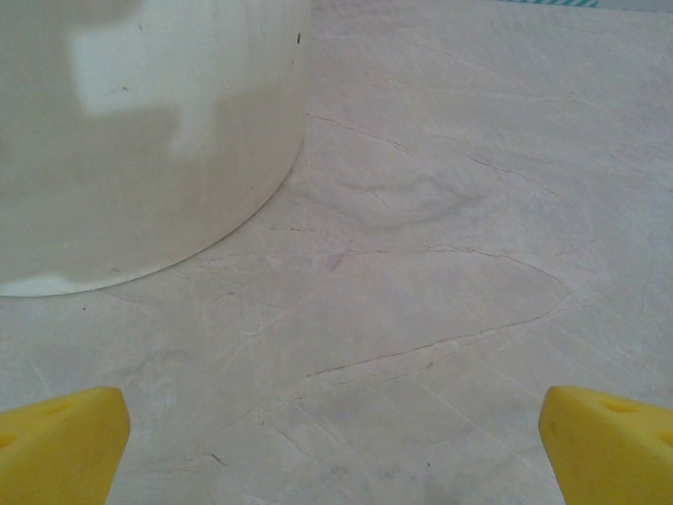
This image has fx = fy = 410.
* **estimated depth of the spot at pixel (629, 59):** 29.7 centimeters
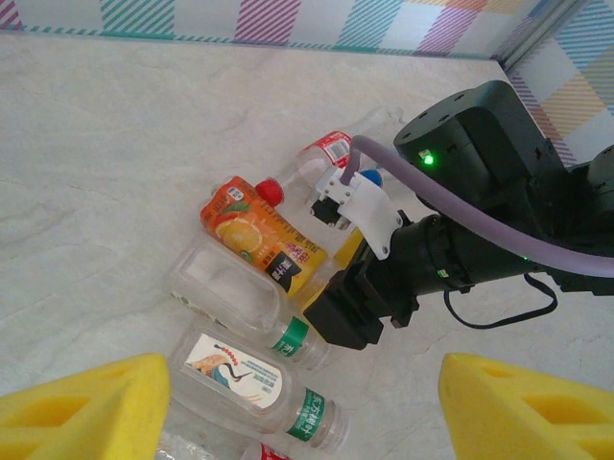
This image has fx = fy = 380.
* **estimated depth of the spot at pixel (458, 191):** 21.9 centimeters
